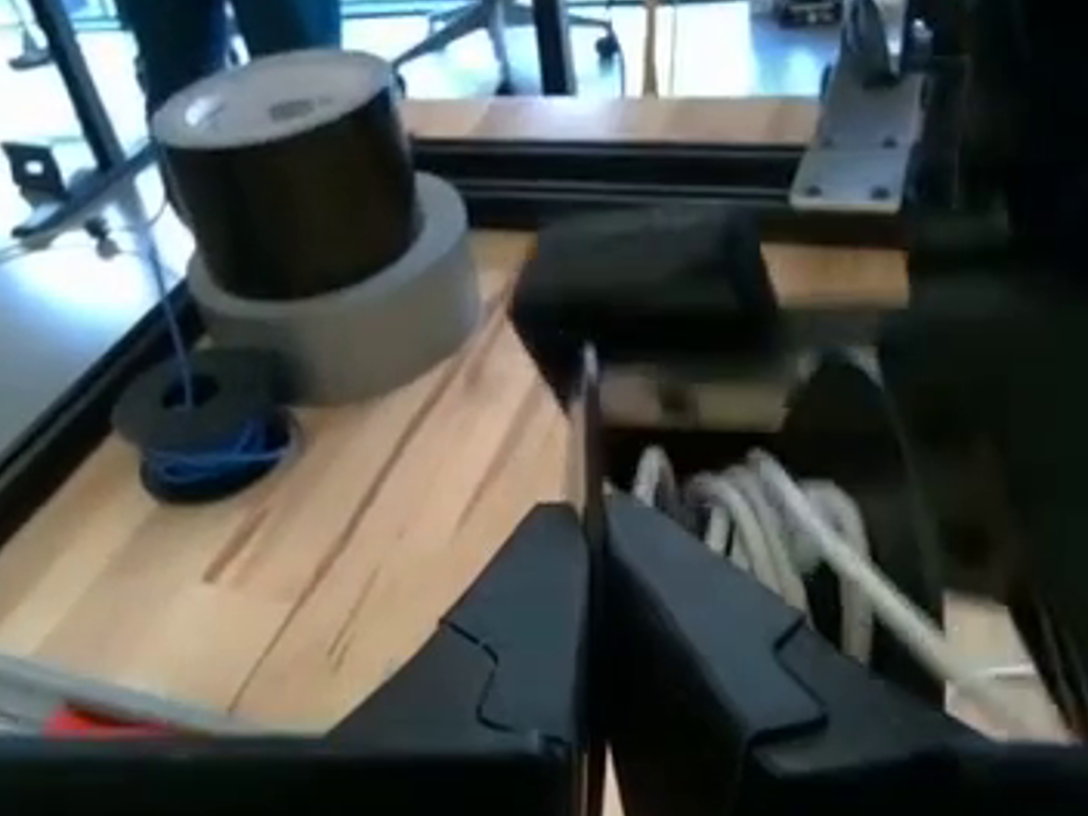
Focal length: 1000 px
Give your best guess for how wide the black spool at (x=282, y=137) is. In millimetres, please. Approximately 101 millimetres.
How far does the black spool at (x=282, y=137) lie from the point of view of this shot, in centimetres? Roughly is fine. Approximately 40 centimetres.
